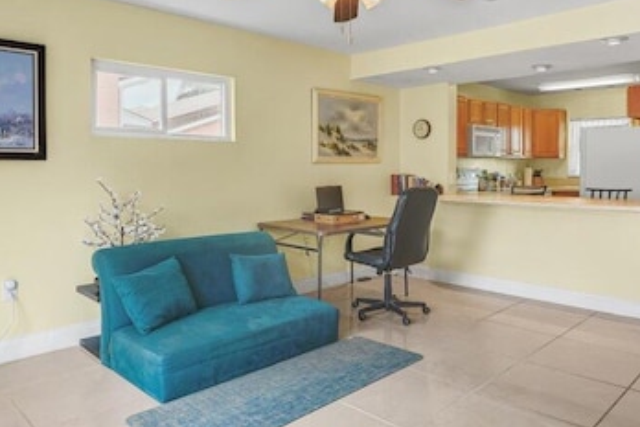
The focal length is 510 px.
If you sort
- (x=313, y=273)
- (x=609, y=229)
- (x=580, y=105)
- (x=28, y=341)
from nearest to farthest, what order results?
1. (x=28, y=341)
2. (x=609, y=229)
3. (x=313, y=273)
4. (x=580, y=105)

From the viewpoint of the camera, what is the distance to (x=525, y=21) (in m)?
4.12

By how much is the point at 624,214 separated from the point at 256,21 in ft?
11.9

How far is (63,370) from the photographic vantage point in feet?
11.1

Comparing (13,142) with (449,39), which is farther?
(449,39)

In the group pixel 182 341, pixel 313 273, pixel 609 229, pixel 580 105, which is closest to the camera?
pixel 182 341

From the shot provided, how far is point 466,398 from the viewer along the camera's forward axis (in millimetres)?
2901

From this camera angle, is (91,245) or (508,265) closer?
(91,245)

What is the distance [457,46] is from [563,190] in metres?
3.93

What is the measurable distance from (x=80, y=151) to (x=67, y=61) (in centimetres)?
65

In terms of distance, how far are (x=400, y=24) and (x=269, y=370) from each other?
3041 mm

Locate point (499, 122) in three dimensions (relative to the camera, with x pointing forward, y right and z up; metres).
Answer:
(6.92, 2.50, 1.28)

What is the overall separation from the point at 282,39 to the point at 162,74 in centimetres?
130

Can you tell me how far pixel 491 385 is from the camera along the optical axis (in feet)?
10.1

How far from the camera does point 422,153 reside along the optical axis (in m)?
6.00

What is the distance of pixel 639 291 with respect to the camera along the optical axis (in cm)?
435

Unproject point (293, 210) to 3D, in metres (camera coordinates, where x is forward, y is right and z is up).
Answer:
(5.17, -0.26, 0.04)

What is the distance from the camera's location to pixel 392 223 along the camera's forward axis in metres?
4.24

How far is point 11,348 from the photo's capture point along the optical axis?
11.6 feet

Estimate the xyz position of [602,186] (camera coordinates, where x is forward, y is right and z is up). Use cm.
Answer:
(505, 286, 28)

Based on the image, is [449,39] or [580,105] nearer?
[449,39]

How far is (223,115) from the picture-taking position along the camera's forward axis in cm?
460

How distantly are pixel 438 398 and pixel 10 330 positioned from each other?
282 cm
